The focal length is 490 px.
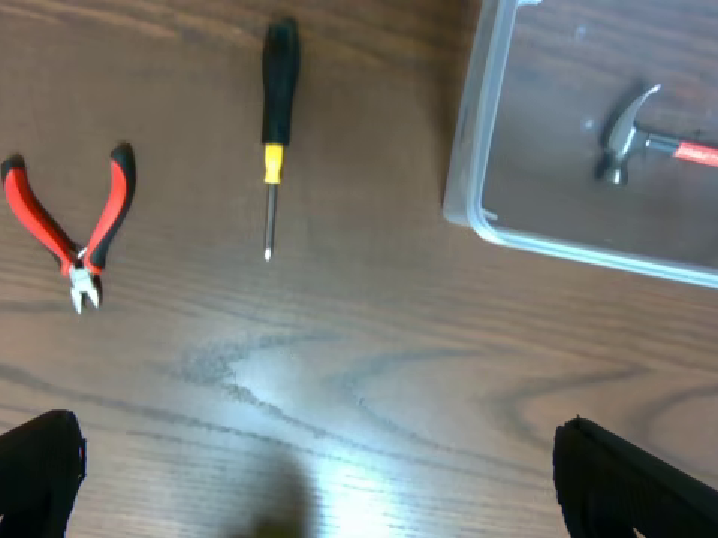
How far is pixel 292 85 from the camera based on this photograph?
31.2 cm

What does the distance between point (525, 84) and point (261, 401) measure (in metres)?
0.28

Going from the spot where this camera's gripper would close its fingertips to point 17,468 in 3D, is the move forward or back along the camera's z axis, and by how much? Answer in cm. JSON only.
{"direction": "back", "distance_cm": 2.3}

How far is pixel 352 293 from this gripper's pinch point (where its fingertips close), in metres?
0.23

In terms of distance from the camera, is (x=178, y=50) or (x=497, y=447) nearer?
(x=178, y=50)

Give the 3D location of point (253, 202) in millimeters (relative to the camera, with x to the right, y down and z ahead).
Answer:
(-70, -44, 319)

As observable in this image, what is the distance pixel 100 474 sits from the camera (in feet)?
1.06

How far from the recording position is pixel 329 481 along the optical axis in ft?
1.11

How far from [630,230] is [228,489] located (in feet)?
1.08

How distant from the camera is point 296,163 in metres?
0.32

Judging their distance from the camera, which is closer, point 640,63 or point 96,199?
point 96,199

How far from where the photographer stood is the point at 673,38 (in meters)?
0.33

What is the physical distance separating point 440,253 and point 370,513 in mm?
189

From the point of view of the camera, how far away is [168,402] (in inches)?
12.71

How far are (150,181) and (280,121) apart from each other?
0.10m

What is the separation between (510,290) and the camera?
13.34 inches

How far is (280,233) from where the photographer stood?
322 millimetres

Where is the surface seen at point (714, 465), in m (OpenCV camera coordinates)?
(0.251, 0.140, 0.362)

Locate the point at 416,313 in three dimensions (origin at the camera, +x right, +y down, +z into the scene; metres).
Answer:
(0.038, 0.030, 0.334)

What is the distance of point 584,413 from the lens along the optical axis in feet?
1.15

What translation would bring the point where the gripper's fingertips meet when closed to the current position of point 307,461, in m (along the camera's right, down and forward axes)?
(-0.028, 0.100, 0.240)

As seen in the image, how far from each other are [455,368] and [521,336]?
50 mm

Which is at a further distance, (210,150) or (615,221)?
(615,221)

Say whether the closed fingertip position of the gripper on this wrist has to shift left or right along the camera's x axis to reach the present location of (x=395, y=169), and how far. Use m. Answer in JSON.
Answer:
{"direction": "right", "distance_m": 0.032}

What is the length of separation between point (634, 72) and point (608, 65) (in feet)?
0.06
